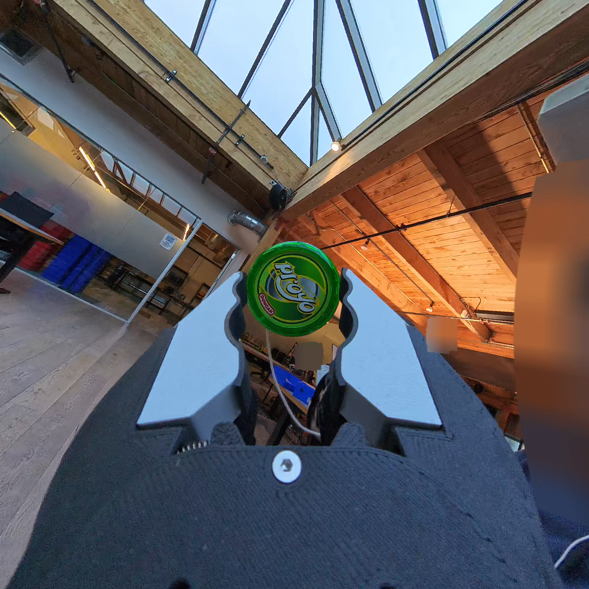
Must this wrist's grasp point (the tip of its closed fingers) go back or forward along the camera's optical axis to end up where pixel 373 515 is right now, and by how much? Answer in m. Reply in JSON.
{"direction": "back", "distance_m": 0.109}

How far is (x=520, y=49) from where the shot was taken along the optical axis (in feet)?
4.35

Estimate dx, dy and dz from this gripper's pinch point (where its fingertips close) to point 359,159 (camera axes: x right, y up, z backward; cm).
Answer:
(64.8, 133.8, -231.4)

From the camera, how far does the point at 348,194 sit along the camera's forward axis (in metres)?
3.51

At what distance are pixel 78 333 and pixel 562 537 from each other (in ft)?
11.90

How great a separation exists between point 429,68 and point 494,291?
10.867ft

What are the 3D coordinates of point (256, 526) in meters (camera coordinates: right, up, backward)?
(-0.007, -0.040, -0.043)

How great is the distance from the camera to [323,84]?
3809 millimetres

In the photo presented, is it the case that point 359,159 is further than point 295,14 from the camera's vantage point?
No

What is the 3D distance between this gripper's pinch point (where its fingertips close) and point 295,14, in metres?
4.80

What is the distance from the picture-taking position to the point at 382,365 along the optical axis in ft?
0.25

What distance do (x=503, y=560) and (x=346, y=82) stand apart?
462.6 centimetres

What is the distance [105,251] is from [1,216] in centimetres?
218.4

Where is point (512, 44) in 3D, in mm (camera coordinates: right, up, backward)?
(1250, 1437, -1420)

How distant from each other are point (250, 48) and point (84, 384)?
476.3cm

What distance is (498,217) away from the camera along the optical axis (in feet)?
9.37

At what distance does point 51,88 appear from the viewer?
155.49 inches

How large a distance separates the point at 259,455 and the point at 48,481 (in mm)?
1554

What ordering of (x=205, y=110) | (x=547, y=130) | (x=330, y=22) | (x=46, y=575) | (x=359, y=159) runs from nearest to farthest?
(x=46, y=575) → (x=547, y=130) → (x=359, y=159) → (x=330, y=22) → (x=205, y=110)

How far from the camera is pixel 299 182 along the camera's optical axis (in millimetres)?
4484

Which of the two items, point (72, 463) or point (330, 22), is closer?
point (72, 463)

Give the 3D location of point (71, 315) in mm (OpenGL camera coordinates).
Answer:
(-2873, -266, -3177)

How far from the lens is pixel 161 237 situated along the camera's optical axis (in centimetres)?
473.2

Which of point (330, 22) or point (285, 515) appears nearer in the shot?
point (285, 515)

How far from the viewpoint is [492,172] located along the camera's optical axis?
2.47 metres

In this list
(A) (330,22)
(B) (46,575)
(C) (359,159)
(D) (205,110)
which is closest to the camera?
(B) (46,575)

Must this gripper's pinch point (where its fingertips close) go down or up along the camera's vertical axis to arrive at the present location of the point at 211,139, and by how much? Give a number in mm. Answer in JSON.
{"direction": "up", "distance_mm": 2390}
